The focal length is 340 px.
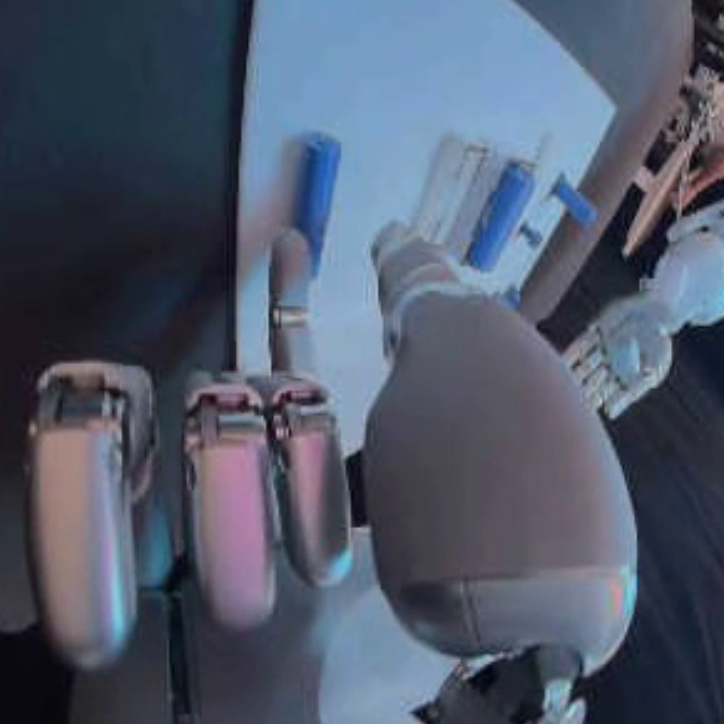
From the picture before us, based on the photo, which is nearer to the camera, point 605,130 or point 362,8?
point 362,8

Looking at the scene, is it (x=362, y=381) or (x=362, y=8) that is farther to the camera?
(x=362, y=381)

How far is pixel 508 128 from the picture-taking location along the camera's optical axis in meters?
0.188

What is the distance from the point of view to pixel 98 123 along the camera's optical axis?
6.9 centimetres

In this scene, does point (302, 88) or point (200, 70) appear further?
point (302, 88)

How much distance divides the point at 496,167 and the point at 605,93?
0.214 m

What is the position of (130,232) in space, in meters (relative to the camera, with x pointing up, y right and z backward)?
(0.035, -0.080, -0.097)

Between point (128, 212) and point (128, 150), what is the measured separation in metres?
0.018

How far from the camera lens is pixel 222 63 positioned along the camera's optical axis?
0.082 meters

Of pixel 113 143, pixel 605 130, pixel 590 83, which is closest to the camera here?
pixel 113 143

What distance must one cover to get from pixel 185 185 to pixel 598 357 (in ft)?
1.679

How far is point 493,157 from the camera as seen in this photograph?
17.5cm

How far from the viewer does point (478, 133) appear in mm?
175

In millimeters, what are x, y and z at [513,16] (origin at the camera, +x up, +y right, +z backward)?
(147, 83, -131)

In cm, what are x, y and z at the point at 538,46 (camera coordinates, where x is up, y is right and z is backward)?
(15.5, 11.1, -15.5)

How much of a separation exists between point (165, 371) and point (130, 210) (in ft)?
0.234

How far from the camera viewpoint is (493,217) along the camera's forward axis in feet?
0.642

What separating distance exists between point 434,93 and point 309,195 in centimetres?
7.8

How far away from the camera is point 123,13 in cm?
5.5

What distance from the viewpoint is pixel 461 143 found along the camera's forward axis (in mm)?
161

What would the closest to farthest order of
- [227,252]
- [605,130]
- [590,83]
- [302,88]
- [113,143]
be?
1. [113,143]
2. [302,88]
3. [227,252]
4. [590,83]
5. [605,130]

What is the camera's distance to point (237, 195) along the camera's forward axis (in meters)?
0.116

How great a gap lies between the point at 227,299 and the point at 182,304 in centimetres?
2.1
